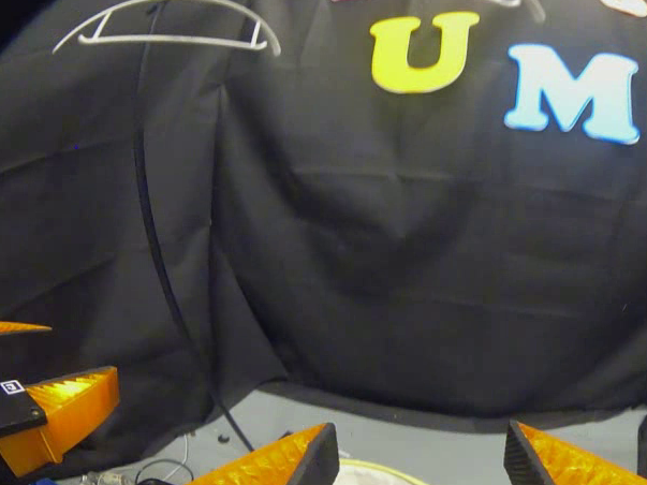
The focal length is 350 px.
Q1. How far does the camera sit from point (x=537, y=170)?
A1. Around 0.651 m

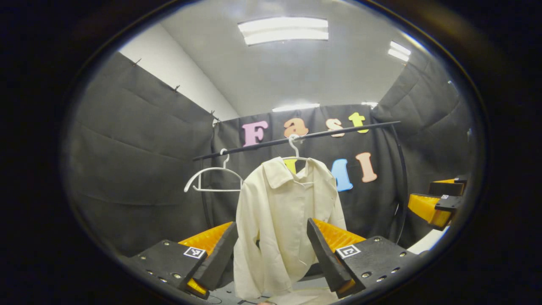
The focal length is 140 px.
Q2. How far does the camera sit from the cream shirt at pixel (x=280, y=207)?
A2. Around 0.362 m

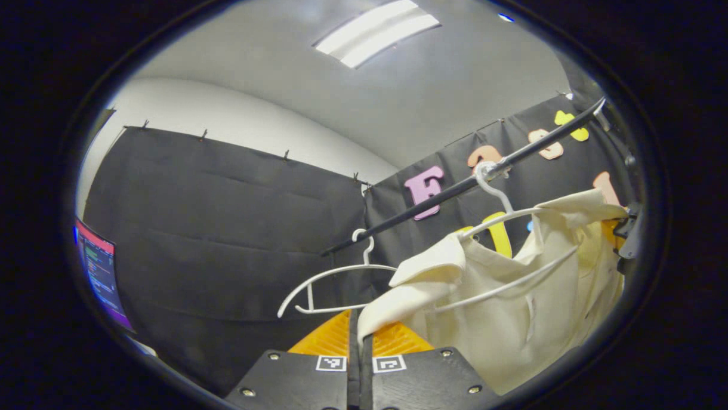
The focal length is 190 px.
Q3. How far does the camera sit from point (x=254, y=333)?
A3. Around 0.502 m

